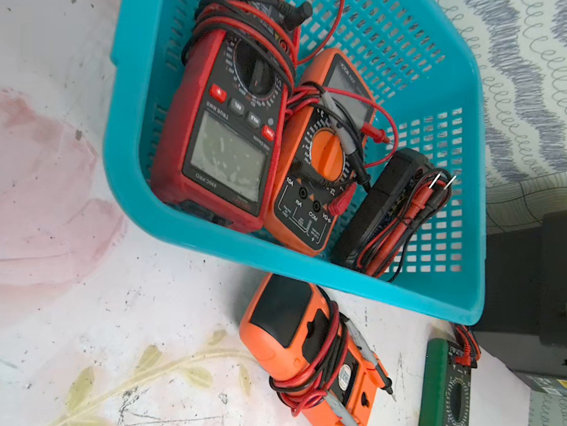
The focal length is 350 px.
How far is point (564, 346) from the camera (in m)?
0.402
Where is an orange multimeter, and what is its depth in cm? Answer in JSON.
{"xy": [304, 341], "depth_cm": 27.0}
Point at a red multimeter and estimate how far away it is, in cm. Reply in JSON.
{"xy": [217, 155], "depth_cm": 23.0}
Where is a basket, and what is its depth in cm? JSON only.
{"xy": [409, 53], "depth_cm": 35.5}
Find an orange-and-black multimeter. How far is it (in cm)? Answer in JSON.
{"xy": [311, 173], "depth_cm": 28.4}
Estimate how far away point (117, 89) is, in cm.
14.3
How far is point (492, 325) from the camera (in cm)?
47.6
